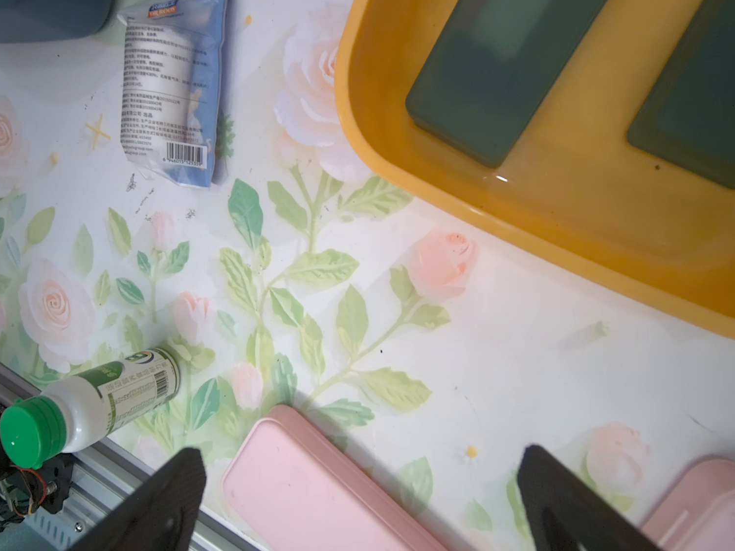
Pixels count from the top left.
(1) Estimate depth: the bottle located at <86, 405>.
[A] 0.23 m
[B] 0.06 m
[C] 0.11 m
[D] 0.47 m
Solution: [A] 0.23 m
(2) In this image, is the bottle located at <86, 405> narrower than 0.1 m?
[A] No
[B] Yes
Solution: [B] Yes
